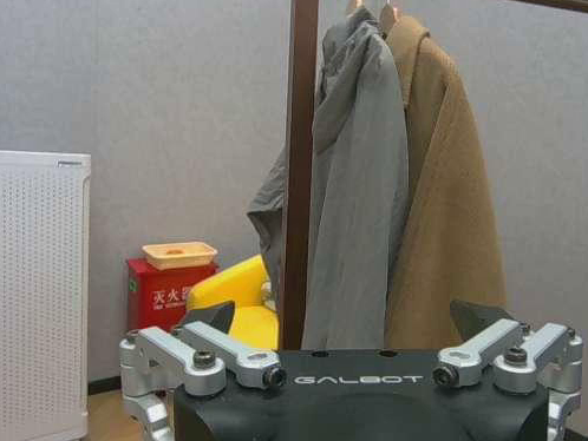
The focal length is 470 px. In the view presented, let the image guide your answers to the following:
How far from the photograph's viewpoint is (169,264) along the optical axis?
2.01 metres

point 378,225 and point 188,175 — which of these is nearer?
point 378,225

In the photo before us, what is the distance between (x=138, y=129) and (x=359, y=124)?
1694 millimetres

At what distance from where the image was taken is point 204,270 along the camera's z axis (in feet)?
6.93

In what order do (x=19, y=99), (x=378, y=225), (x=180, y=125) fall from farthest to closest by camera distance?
(x=180, y=125) → (x=19, y=99) → (x=378, y=225)

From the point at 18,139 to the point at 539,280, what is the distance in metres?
2.18

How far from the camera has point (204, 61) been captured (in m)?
2.18

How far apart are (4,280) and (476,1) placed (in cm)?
223.8

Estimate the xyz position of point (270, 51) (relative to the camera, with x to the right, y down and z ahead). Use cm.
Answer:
(-11.6, -86.9, 236.0)

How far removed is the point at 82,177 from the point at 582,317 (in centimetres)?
193.9

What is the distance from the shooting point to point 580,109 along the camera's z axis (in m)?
1.76

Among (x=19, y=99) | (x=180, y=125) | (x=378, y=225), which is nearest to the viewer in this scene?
(x=378, y=225)

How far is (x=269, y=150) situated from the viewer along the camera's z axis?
2.43 m

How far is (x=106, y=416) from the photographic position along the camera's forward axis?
6.441ft

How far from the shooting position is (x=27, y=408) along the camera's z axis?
5.337 ft

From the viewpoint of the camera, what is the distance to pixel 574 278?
1815 mm

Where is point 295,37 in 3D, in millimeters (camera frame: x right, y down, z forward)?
(3, -274, 684)

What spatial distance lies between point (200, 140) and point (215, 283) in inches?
26.88

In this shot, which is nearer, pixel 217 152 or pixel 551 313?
pixel 551 313

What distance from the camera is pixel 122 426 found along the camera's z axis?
190.2 centimetres

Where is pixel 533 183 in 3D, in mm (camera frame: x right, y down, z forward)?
(1031, -160, 1942)

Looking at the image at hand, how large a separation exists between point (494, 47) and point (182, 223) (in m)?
1.67

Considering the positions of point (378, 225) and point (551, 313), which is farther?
point (551, 313)
